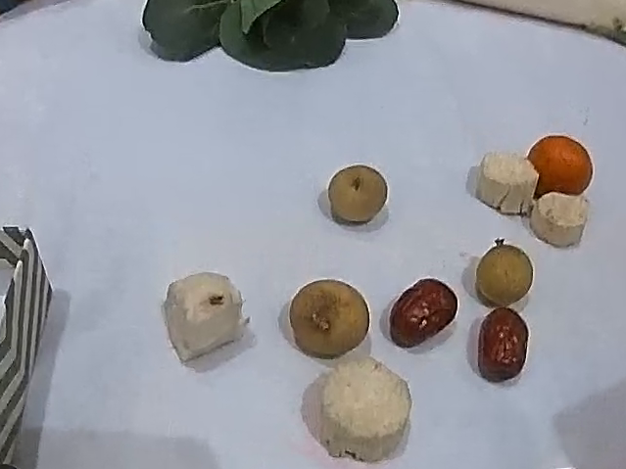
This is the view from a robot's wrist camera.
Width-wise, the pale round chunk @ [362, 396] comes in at 0.029 m.
